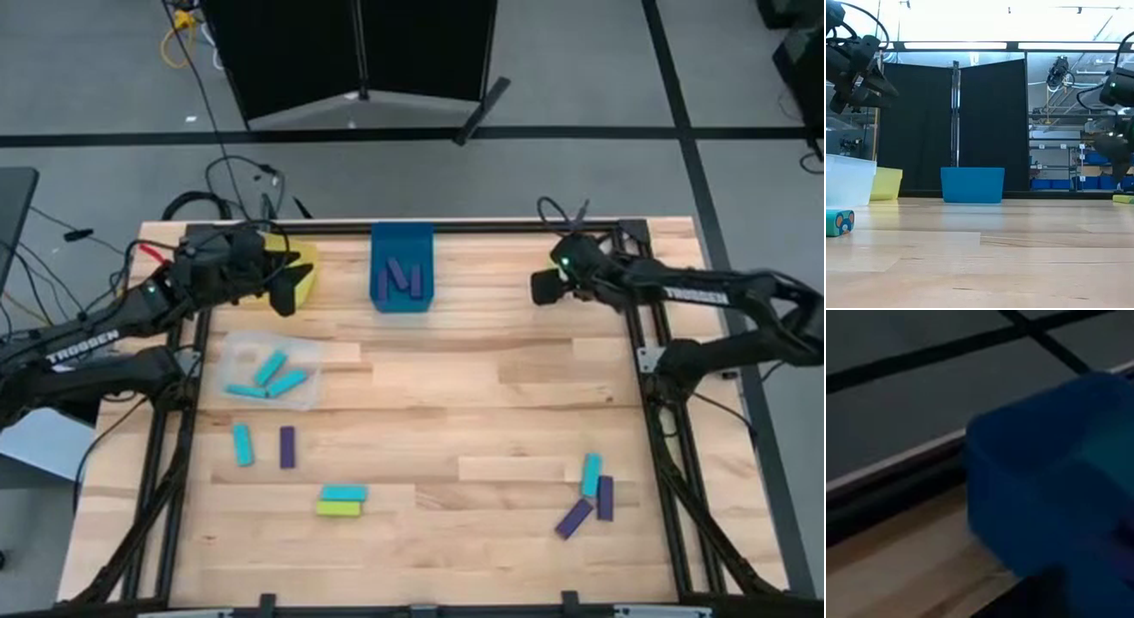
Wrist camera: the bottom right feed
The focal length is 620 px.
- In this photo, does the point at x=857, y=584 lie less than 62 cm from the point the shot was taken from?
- Yes
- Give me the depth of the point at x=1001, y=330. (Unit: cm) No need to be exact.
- ~214 cm
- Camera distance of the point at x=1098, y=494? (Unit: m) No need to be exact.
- ~0.40 m
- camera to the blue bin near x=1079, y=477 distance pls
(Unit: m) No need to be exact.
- ~0.41 m
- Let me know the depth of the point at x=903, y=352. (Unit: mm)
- ~1958 mm
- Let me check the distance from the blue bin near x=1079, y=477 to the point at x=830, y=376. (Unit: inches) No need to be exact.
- ~59 in
